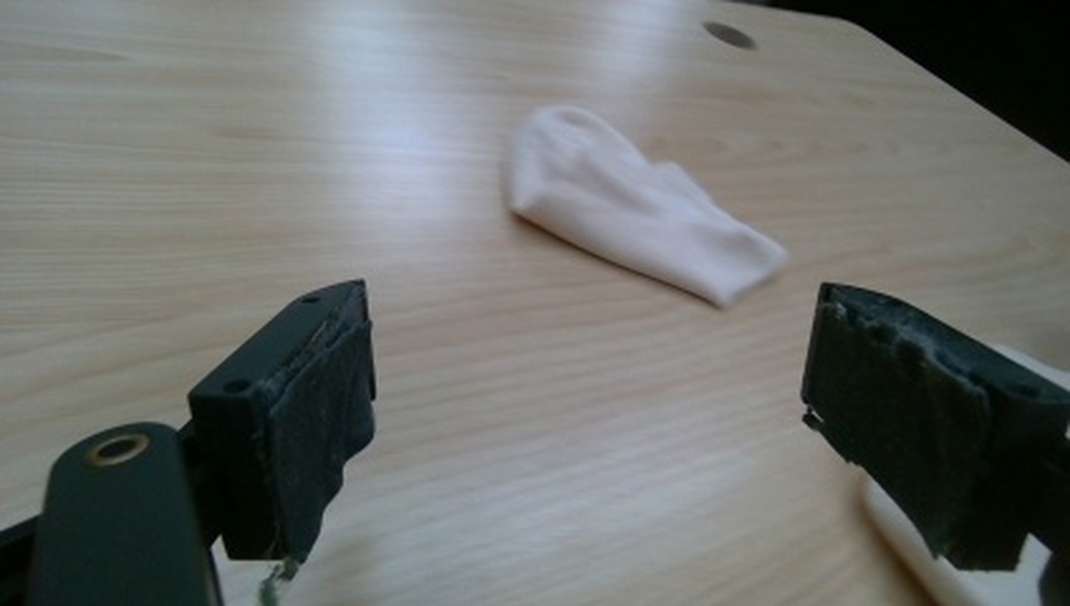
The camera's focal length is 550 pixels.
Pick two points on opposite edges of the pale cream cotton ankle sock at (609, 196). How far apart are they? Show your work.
Real size ≈ 12.5 cm
Opposite edges: (512, 138), (755, 283)
Apparent size = √((755 - 512)² + (283 - 138)²) = 283 px
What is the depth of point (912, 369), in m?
0.07
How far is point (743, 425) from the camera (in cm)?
18.1
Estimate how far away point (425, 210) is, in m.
0.21
